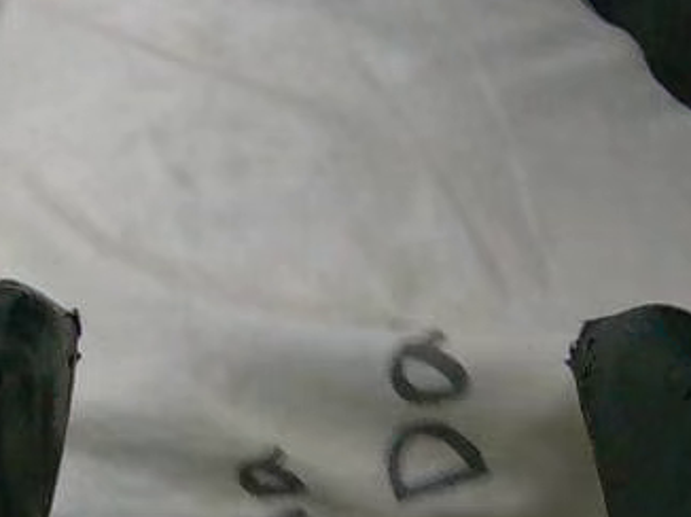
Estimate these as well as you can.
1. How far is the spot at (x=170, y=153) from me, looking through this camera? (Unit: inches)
about 9.6 inches
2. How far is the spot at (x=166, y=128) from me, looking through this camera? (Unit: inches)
about 9.9 inches
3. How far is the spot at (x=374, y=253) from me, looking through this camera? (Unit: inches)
about 8.7 inches
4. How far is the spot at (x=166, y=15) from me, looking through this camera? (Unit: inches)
about 11.5 inches
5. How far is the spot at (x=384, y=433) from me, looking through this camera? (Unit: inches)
about 7.7 inches
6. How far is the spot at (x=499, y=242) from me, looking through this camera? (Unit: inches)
about 9.2 inches
